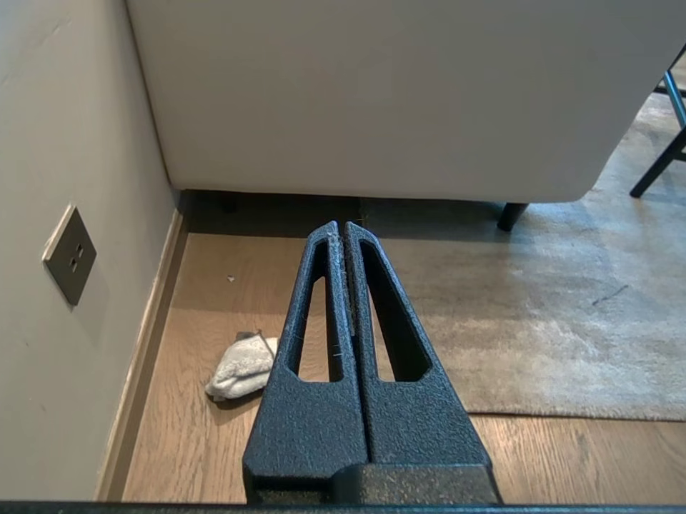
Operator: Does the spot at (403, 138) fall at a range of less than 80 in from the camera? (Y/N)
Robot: Y
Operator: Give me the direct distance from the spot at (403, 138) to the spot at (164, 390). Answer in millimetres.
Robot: My estimate is 614 mm.
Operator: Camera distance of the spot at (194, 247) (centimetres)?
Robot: 100.8 cm from the camera.
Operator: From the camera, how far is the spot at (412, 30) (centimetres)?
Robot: Roughly 70.6 cm.
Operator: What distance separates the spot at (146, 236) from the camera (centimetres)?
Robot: I'd say 78.4 cm.
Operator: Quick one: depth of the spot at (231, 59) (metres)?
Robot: Its depth is about 0.718 m.
